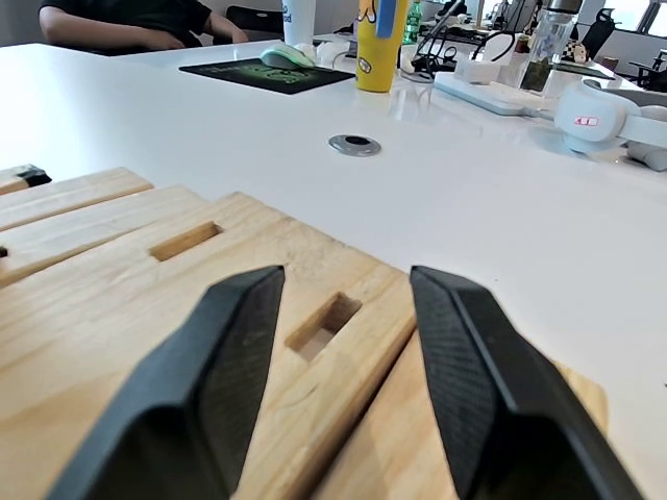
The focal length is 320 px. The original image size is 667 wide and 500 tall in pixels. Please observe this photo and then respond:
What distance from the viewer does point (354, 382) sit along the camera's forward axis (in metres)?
0.107

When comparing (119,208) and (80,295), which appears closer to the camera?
(80,295)

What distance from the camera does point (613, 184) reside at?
1.080 feet

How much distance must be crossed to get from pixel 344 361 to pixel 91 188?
0.649ft

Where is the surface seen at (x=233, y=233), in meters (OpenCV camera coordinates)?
(-0.055, -0.016, 0.166)

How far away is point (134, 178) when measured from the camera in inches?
8.40

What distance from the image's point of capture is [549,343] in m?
0.158

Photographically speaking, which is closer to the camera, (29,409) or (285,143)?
(29,409)

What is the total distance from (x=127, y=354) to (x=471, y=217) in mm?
237

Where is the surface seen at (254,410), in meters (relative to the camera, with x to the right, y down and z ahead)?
(-0.021, 0.036, 0.078)

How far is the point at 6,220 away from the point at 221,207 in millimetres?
111

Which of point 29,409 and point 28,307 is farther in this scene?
point 28,307

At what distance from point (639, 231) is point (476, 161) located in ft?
0.511

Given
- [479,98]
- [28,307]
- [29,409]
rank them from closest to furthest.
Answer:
[29,409] → [28,307] → [479,98]

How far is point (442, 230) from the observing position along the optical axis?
23.1 centimetres

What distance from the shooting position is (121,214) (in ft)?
0.576

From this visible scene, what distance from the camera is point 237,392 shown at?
2.63 inches

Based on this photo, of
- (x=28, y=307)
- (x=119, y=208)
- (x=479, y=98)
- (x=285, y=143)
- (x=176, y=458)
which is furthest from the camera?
(x=479, y=98)

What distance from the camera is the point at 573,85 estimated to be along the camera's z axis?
1.332 ft

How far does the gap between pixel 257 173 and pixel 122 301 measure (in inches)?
7.06

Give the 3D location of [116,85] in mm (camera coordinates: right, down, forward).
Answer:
(-319, -257, 452)

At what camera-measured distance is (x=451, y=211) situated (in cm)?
25.3

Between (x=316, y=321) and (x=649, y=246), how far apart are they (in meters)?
0.271
